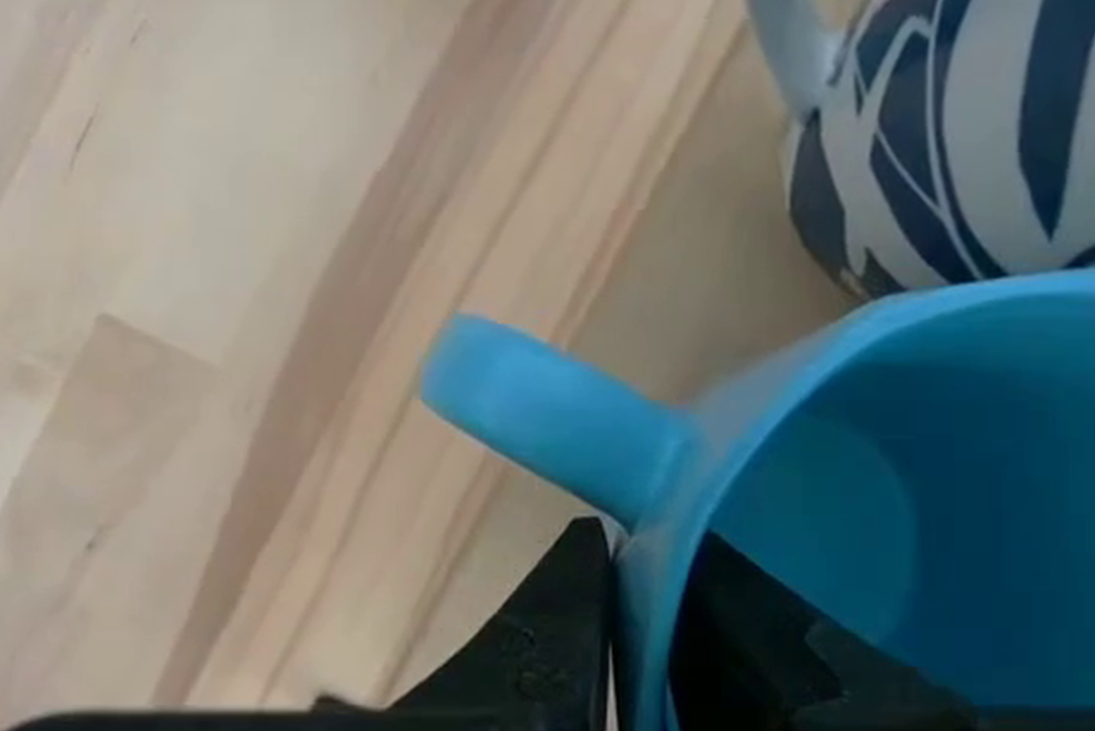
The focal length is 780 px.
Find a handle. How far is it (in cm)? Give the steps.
Position in the image: (539, 422)
Endpoints: (432, 352), (662, 473)
Apparent size = √((662 - 432)² + (473 - 352)²) = 260 px
Physical size ≈ 3.5 cm
Depth = focal length · physical size / apparent size = 780 · 3.5 / 260 = 10.5 cm
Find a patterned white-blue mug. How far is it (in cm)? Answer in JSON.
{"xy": [1003, 148], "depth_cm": 9.0}
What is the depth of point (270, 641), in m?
0.312
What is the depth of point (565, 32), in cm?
30.4
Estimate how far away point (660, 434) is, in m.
0.100
